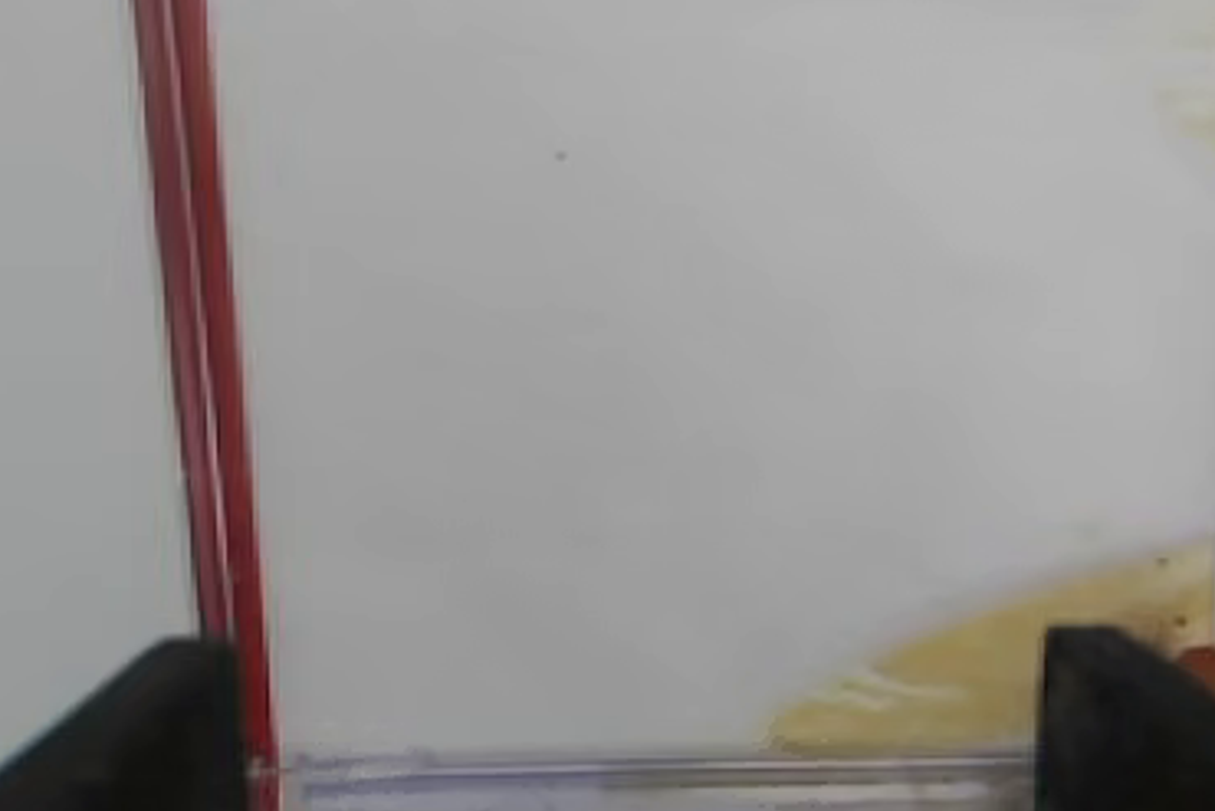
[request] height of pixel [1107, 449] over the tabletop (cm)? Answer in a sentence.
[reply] Relative to the tabletop, the height of pixel [1107, 449] is 0.0cm.
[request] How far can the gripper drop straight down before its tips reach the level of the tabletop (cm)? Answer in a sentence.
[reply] The tool tip's height over the tabletop is 13.2cm.
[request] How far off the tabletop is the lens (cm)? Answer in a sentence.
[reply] The lens's height over the tabletop is 24.1cm.
